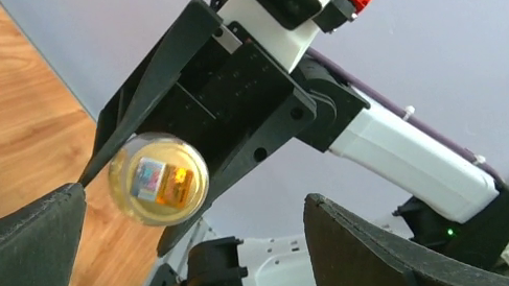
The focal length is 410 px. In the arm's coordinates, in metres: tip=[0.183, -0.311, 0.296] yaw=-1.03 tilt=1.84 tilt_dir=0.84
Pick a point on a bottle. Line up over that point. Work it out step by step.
Bottle: pixel (159, 173)
Going straight down, the gripper lands: below the picture
Error right in the picture: about -0.004 m
Error up in the picture: about 0.032 m
Picture right, in the arm's axes = (cos(yaw), sin(yaw)) = (cos(-1.03), sin(-1.03)) = (0.515, -0.857)
Picture up, in the arm's axes = (-sin(yaw), cos(yaw)) = (0.857, 0.515)
Move = error right * picture right + error up * picture up = -0.004 * (0.515, -0.857) + 0.032 * (0.857, 0.515) = (0.025, 0.020) m
Target = tip + move = (0.183, -0.311) + (0.025, 0.020) = (0.208, -0.291) m
Length of the move = sqrt(0.025^2 + 0.020^2) = 0.032 m
Lined up before the move (within 0.02 m)? 0.032 >= 0.02, so no
